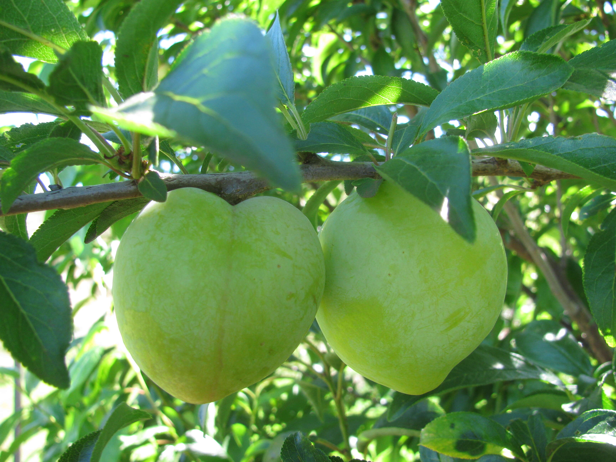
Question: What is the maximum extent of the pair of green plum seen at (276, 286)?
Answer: 9.7 cm

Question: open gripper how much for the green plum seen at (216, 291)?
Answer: 5.2 cm

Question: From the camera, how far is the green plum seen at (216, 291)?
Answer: 14.6 cm

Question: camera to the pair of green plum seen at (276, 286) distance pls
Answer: 15.1 cm

